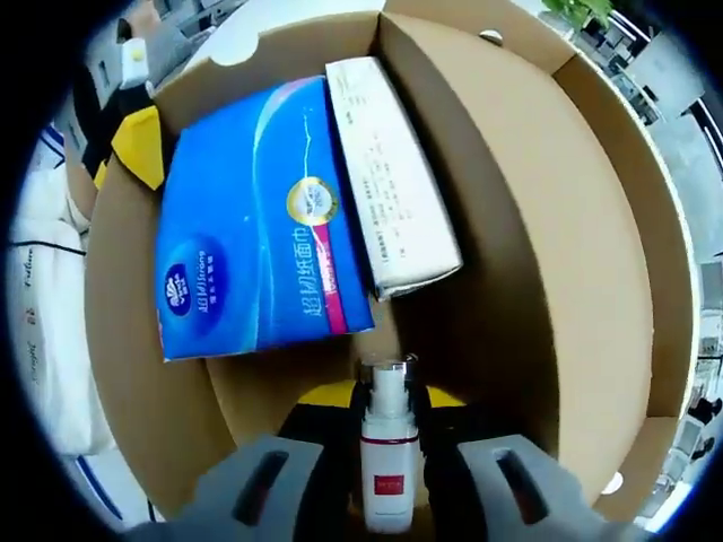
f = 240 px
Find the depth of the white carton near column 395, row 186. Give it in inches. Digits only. 2.8
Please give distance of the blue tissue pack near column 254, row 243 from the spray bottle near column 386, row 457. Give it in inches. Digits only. 4.4
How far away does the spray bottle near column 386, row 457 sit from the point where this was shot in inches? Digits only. 3.6
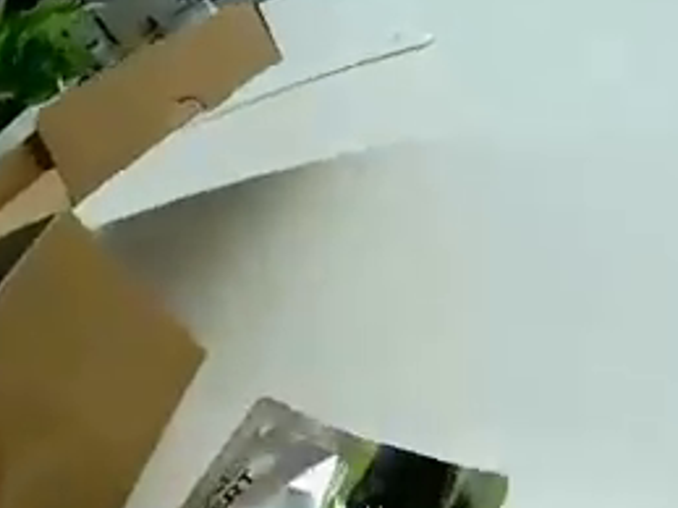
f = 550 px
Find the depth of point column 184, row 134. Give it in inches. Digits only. 21.6
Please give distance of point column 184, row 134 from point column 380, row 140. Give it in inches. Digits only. 12.2
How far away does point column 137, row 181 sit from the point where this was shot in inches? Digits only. 20.1
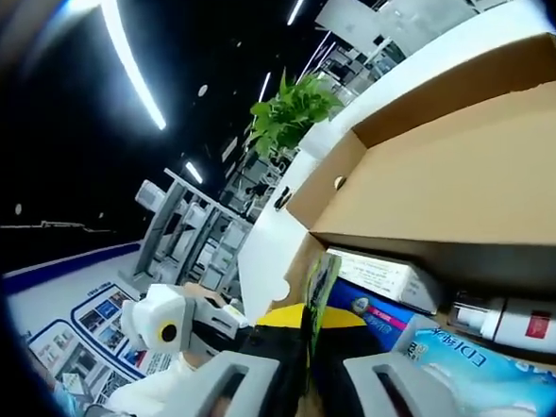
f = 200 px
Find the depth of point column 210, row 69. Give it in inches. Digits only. 98.4
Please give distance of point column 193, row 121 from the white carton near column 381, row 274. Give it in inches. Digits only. 150.5
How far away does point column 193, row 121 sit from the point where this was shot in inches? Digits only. 124.1
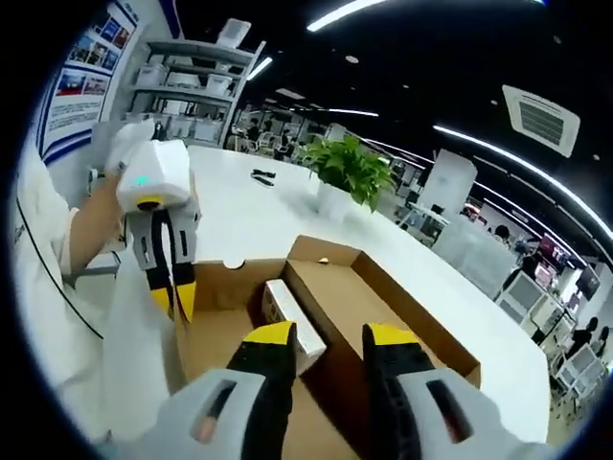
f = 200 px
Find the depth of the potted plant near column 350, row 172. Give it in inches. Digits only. 27.1
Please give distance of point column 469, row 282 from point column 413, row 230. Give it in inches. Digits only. 146.0
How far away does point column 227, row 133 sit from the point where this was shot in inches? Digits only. 74.8
